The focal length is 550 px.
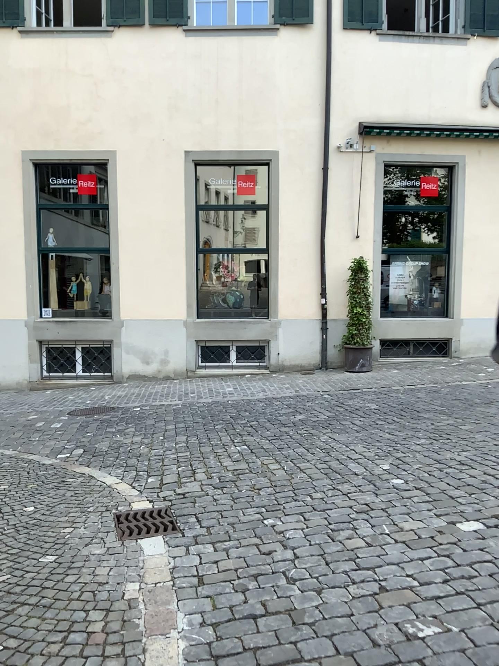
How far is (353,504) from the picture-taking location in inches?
148

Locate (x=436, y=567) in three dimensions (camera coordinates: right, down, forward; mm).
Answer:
(947, 1201, 2816)

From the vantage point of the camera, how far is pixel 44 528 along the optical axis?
3.62 metres

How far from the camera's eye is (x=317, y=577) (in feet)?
9.23

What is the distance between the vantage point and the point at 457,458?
181 inches

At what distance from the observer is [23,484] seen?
454 centimetres

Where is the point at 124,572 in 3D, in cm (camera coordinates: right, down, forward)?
(-68, 130, 299)

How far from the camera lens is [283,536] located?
132 inches

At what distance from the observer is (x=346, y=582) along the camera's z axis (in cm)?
274

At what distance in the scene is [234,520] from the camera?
12.0ft

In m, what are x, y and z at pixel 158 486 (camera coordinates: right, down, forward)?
(-0.73, 1.24, 4.42)

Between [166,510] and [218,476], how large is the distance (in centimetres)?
81

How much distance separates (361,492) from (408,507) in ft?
1.43

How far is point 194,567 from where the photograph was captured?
9.87 feet
